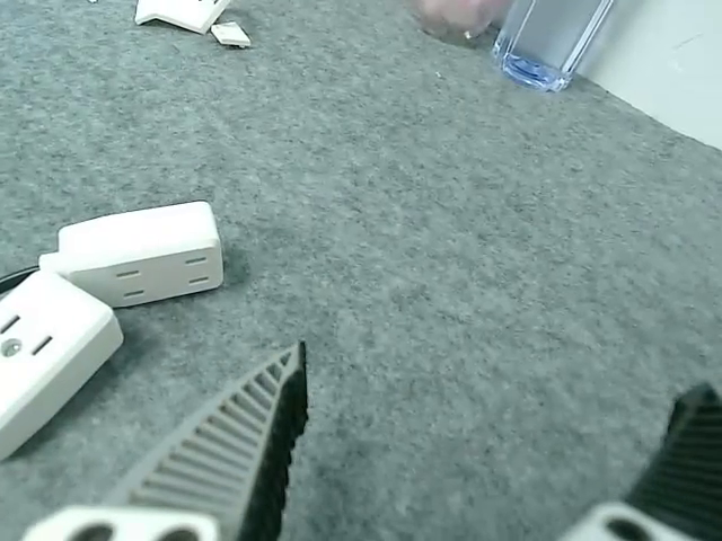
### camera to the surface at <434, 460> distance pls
~16.9 centimetres.

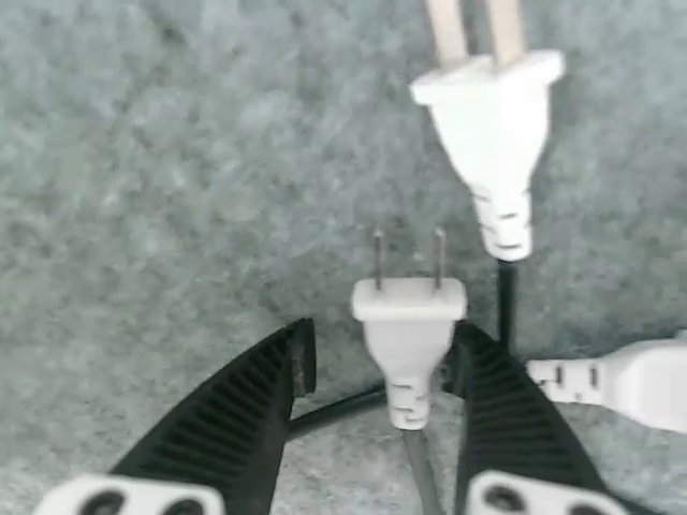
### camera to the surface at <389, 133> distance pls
~9.7 centimetres.

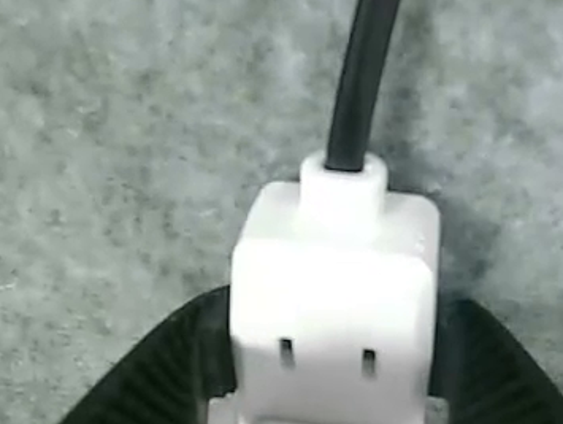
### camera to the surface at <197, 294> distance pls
~13.2 centimetres.

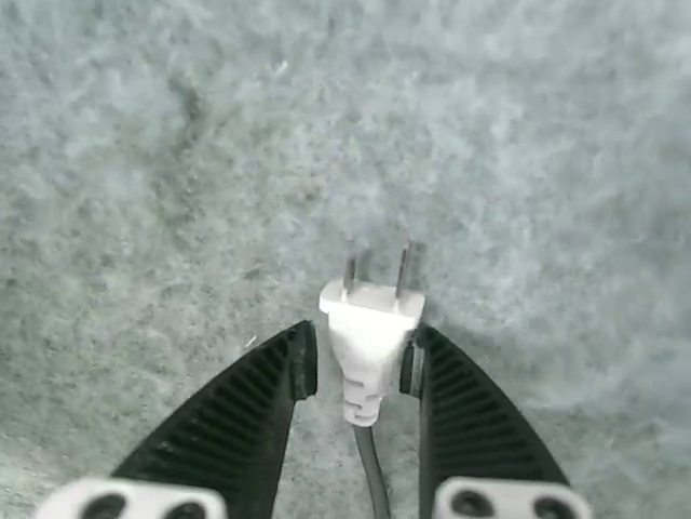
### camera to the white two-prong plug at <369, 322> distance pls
~11.6 centimetres.

